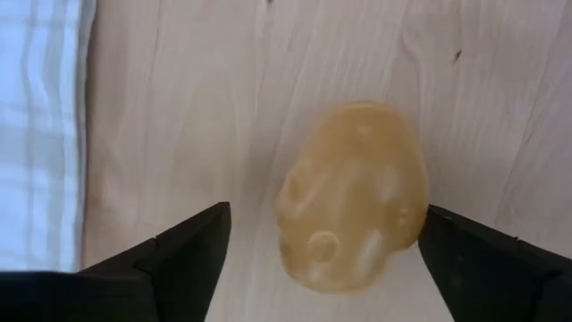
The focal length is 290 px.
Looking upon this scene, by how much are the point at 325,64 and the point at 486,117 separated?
0.184ft

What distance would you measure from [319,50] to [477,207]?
0.252ft

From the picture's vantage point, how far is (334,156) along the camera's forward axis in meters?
0.085

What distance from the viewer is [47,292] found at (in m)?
0.036

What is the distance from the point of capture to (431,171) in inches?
3.91

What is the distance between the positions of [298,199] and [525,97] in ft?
0.262

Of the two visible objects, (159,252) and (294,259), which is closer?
(159,252)

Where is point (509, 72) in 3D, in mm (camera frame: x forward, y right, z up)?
(91, 71, 29)

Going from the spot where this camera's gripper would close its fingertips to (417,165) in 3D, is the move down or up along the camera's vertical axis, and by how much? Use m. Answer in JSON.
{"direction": "up", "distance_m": 0.019}

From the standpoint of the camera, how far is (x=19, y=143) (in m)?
0.122

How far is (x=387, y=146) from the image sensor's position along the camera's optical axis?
86mm

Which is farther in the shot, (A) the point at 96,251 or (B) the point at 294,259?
(A) the point at 96,251

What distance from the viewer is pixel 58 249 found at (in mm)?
125

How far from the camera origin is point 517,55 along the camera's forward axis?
0.090 meters

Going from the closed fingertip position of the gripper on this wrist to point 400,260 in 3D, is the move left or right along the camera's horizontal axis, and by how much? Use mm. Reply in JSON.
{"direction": "right", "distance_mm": 31}

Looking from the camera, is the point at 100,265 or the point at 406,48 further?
the point at 406,48

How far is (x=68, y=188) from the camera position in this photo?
12.0 centimetres

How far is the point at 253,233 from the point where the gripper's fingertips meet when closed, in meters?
0.026

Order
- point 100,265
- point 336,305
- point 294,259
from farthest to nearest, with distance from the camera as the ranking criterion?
point 336,305 > point 294,259 > point 100,265

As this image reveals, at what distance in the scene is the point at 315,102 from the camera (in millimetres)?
103

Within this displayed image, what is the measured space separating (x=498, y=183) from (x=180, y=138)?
11.6cm

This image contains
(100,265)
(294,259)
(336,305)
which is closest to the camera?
(100,265)

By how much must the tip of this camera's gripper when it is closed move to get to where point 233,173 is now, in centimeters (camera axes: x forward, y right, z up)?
(0.2, -3.1, 1.6)

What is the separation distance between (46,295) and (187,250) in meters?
0.037

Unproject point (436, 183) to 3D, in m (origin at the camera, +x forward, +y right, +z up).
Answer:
(0.100, 0.051, -0.007)

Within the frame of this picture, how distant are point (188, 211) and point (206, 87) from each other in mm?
50

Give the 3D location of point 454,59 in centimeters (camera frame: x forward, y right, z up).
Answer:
(9.4, 5.4, 3.4)
